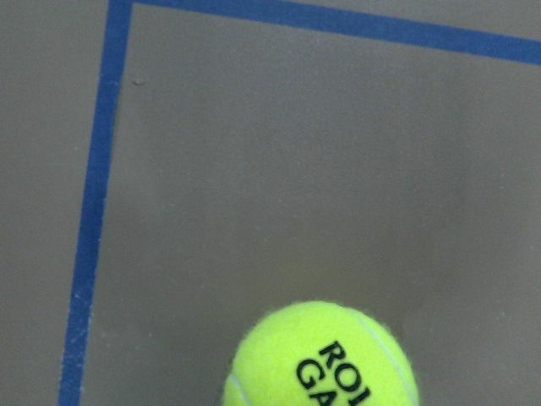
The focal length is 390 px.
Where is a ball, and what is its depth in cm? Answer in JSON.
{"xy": [314, 353], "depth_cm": 12.1}
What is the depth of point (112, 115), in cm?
16.7
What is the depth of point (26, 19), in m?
0.164
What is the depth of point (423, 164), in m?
0.170
